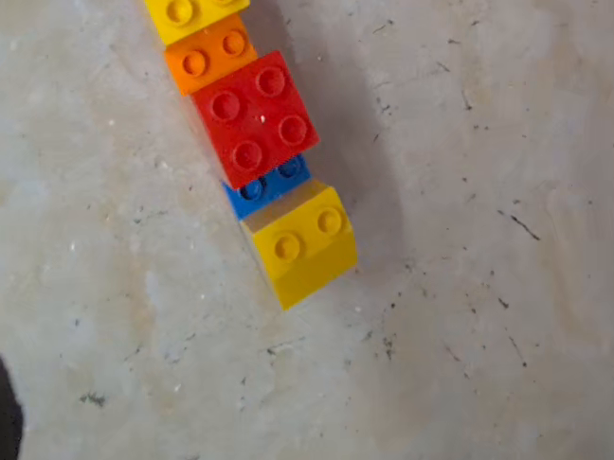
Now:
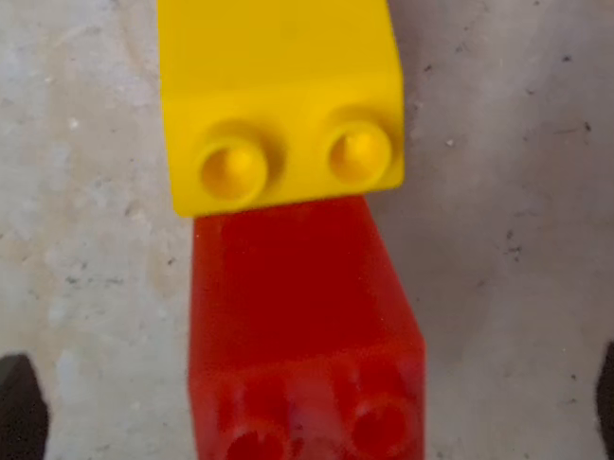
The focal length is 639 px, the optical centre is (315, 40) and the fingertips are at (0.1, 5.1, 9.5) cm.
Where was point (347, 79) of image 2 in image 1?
out of view
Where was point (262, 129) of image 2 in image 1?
out of view
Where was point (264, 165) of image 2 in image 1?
[191, 6]
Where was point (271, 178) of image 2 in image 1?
[195, 11]
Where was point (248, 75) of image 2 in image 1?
out of view
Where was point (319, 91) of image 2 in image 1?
out of view
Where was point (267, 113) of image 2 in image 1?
out of view
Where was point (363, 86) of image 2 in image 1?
out of view
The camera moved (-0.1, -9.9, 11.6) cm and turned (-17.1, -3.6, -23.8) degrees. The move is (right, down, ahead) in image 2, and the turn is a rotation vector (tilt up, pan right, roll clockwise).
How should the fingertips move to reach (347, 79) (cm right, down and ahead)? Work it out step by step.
In image 1: out of view, so can't triangulate
Depth by eye ~ 8.4 cm
Right of the camera = (x - centre x) * depth / focal length = (347 - 315) * 8.4 / 639 = 0.4 cm
Down from the camera = (y - centre y) * depth / focal length = (79 - 40) * 8.4 / 639 = 0.5 cm
From the fingertips = (right, down, depth) - fingertips = (0.4, 0.5, 8.4) - (0.1, 5.1, 9.5) = (0.3, -4.6, -1.1) cm
Between the fingers? no
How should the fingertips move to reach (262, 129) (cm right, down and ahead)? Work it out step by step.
In image 1: out of view, so can't triangulate
Depth by eye ~ 8.3 cm
Right of the camera = (x - centre x) * depth / focal length = (262 - 315) * 8.3 / 639 = -0.7 cm
Down from the camera = (y - centre y) * depth / focal length = (129 - 40) * 8.3 / 639 = 1.2 cm
From the fingertips = (right, down, depth) - fingertips = (-0.7, 1.2, 8.3) - (0.1, 5.1, 9.5) = (-0.8, -3.9, -1.2) cm
Between the fingers? no
